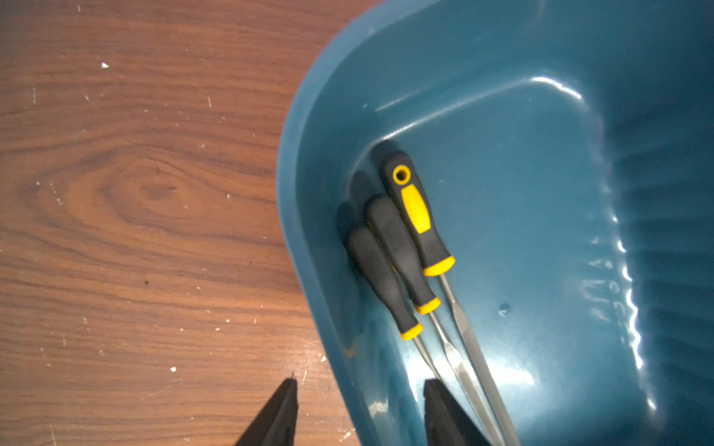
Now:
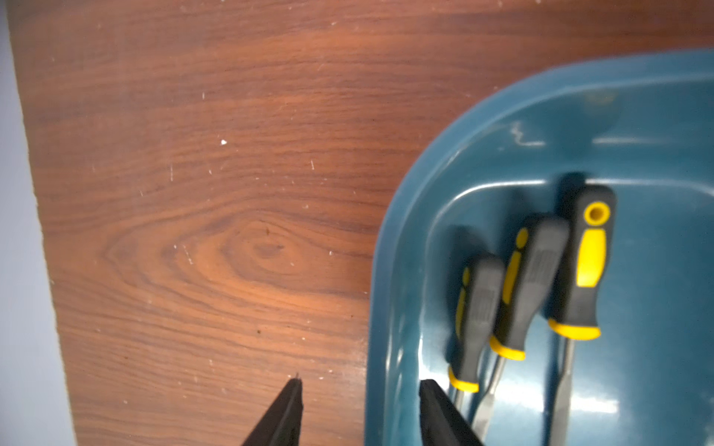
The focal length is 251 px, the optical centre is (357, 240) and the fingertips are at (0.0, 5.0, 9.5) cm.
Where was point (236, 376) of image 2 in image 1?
[118, 334]
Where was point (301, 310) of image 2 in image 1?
[196, 256]
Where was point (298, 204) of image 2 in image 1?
[193, 143]
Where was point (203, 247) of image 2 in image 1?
[77, 185]
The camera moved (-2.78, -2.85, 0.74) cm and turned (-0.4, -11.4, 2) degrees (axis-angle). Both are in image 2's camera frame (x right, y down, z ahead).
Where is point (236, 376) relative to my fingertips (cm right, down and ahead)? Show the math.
Same point in image 1: (118, 334)
Lens distortion: small
Corrected for the turn = (118, 334) rotated by (0.4, 11.4, -2) degrees = (202, 325)
Disparity in y = 325 - 376 = -51 px
Pixels from centre = 325 - 240 = 85 px
Depth = (focal length × move down - pixels from centre × move ahead) / disparity = (251 × (-2.85) - 85 × 0.74) / (-51) = (-715.35 - 62.9) / (-51) = -778.25 / (-51) = 15.3 cm
Right of the camera ≈ -7.4 cm
Down from the camera ≈ 7.7 cm
Offset = (right, down, depth) - fingertips = (-7.4, 7.7, 15.3) - (0.0, 5.0, 9.5) = (-7.4, 2.7, 5.8) cm
Between the fingers? no
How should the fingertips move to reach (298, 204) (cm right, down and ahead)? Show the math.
Same point in image 1: (193, 143)
Lens distortion: small
Corrected for the turn = (193, 143) rotated by (0.4, 11.4, -2) degrees = (254, 155)
Disparity in y = 155 - 204 = -49 px
Pixels from centre = 155 - 240 = -85 px
Depth = (focal length × move down - pixels from centre × move ahead) / disparity = (251 × (-2.85) - (-85) × 0.74) / (-49) = (-715.35 - (-62.9)) / (-49) = -652.45 / (-49) = 13.3 cm
Right of the camera = (x - centre x) × depth / focal length = (298 - 357) × 13.3 / 251 = -3.1 cm
Down from the camera = (y - centre y) × depth / focal length = (204 - 240) × 13.3 / 251 = -1.9 cm
Offset = (right, down, depth) - fingertips = (-3.1, -1.9, 13.3) - (0.0, 5.0, 9.5) = (-3.1, -6.9, 3.8) cm
Between the fingers? no
